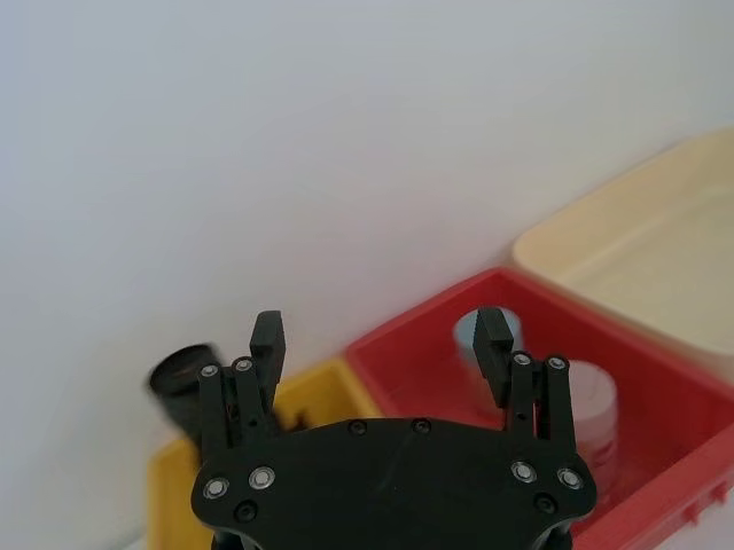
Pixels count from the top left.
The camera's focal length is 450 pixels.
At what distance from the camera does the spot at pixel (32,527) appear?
346 mm

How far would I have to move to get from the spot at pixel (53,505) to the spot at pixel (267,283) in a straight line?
239 mm

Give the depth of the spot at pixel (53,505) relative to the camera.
348 mm

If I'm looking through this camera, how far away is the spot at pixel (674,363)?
286 mm

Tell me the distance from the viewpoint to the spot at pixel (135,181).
298 mm

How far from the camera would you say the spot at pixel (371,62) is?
353 mm

